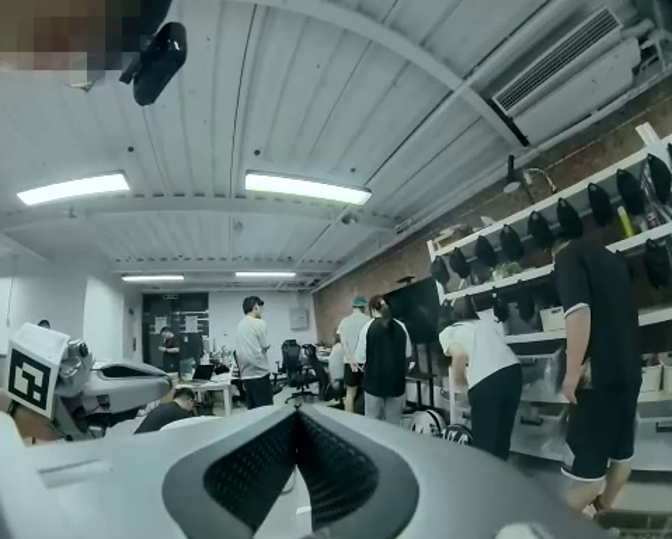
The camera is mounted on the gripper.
How far from the camera would you say the surface at column 265, row 402 is (m)?
Answer: The depth is 1.72 m.
How far from the camera would you say the surface at column 476, row 216 is (m)?
Answer: The depth is 2.22 m.
How far from the camera would you say the surface at column 225, row 114 is (m)?
Answer: The depth is 1.34 m.
How far from the camera would you say the surface at column 139, row 331 is (m)?
Answer: The depth is 3.63 m.
How far from the camera would you say the surface at column 326, row 215 is (m)?
Answer: The depth is 2.78 m.
How far from the camera would you say the surface at column 268, row 298 is (m)?
Answer: The depth is 4.89 m.
How much distance lies between the surface at column 393, row 375 and the surface at column 326, row 215, point to point (m)?
Answer: Around 2.05 m.
